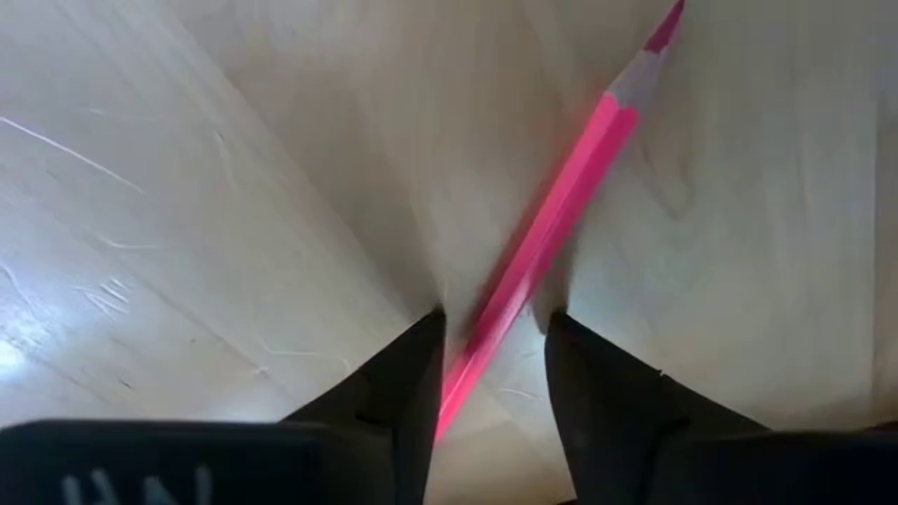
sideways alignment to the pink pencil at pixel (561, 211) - 1.1 centimeters right.
